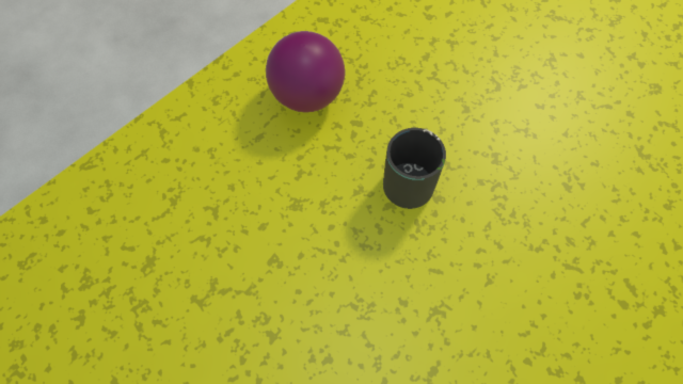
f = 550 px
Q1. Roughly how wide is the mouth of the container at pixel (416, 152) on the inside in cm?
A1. Roughly 3.3 centimeters.

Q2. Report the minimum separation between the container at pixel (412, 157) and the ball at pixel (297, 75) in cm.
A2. Roughly 5.9 centimeters.

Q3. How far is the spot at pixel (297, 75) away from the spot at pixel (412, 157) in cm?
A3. Roughly 9.7 centimeters.

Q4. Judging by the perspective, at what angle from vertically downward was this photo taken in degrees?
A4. Roughly 26°.

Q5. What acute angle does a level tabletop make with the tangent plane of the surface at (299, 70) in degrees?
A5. Roughly 37°.

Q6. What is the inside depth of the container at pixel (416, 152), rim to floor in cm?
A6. Roughly 4.3 centimeters.

